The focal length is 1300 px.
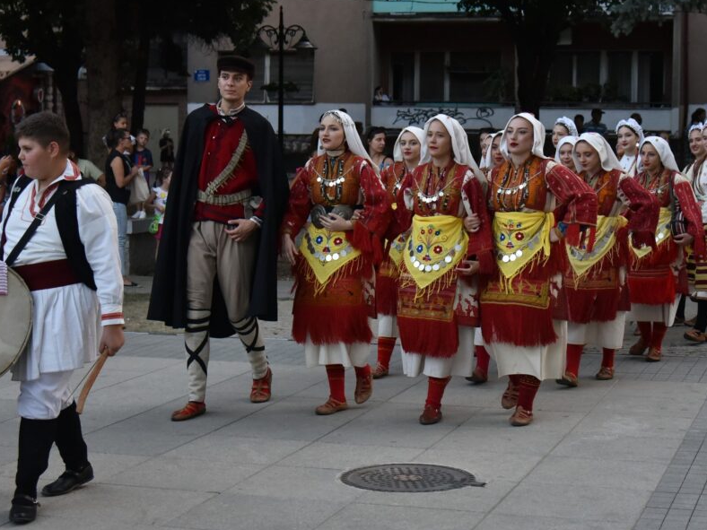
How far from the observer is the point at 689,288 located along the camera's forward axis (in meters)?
11.7

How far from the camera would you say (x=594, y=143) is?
9.33m

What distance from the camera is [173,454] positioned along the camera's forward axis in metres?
7.04

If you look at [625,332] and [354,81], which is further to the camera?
[354,81]

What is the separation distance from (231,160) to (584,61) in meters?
30.2

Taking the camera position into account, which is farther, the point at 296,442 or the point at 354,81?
the point at 354,81

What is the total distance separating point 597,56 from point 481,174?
29.9 meters

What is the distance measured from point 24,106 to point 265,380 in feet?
79.5

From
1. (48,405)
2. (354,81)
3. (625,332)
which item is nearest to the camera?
(48,405)

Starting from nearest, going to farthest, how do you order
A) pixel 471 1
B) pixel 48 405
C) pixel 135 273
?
pixel 48 405 < pixel 135 273 < pixel 471 1

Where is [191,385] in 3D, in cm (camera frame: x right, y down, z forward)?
(-101, 75, 806)

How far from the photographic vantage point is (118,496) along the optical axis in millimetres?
6145

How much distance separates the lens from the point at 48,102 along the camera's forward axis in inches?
1506

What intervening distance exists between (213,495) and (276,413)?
6.83 ft

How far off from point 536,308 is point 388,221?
109 cm

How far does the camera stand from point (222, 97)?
26.9 feet

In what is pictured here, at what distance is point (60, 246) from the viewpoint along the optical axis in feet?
19.2

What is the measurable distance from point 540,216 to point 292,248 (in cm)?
155

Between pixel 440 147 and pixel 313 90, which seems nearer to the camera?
pixel 440 147

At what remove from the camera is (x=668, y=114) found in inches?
1414

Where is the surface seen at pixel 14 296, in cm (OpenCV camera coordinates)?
(-149, 14, 569)

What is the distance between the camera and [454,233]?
25.8 ft

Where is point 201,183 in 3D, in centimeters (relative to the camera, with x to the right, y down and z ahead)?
(-94, -50, 801)
